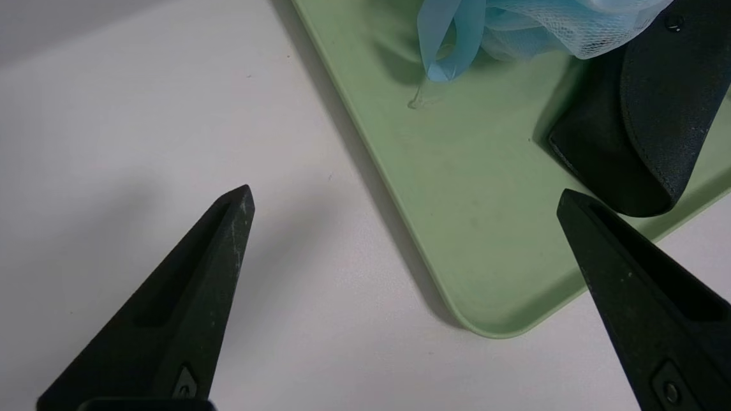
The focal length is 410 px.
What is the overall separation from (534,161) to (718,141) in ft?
0.459

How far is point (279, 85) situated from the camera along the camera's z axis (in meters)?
0.203

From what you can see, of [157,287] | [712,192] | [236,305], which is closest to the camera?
[157,287]

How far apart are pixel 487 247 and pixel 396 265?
0.169ft

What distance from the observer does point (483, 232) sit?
0.723 ft

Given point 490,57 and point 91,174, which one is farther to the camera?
point 490,57

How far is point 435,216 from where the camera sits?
0.705 feet

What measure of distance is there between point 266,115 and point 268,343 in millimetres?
109

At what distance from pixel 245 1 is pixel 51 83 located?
9.3cm

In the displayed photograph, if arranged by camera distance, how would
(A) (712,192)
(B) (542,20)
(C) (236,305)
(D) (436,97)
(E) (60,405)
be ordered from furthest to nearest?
(A) (712,192), (D) (436,97), (C) (236,305), (B) (542,20), (E) (60,405)

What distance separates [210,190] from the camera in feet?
0.635

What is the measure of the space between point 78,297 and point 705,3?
34.1cm

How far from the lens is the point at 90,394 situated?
0.062 metres

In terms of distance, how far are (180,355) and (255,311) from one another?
12.5cm

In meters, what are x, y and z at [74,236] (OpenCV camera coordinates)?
(-0.127, 0.014, 0.180)

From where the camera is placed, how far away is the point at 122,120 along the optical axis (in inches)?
7.35

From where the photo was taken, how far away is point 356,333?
8.10 inches

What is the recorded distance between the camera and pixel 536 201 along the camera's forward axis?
0.751 ft

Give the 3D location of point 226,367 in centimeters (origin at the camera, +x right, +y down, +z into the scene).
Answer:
(-6.5, 7.6, 19.1)

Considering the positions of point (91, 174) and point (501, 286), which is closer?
point (91, 174)

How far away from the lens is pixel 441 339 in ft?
0.707

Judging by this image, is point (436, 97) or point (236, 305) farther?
point (436, 97)

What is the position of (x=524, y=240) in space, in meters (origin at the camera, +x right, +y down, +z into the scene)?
(0.089, 0.019, 0.226)
